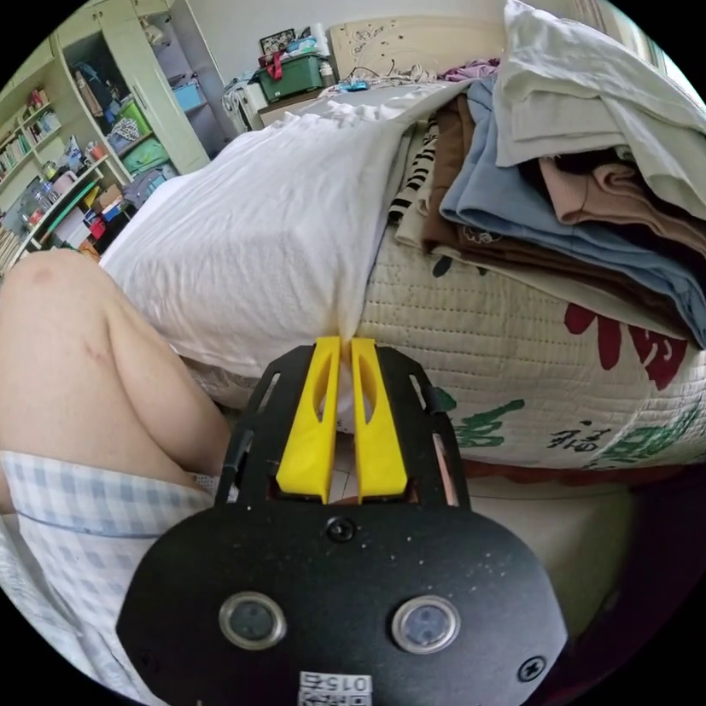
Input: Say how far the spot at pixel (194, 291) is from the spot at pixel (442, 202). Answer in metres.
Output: 0.298 m
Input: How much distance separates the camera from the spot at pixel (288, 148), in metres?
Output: 0.404 m
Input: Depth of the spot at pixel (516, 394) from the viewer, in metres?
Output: 0.222 m
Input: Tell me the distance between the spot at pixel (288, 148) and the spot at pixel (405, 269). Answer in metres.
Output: 0.447 m
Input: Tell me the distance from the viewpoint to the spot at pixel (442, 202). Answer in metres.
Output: 0.193 m
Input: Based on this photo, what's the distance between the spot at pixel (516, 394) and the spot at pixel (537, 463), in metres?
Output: 0.212 m
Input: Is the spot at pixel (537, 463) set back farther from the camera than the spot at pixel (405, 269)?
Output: Yes
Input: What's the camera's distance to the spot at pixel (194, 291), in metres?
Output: 0.259 m
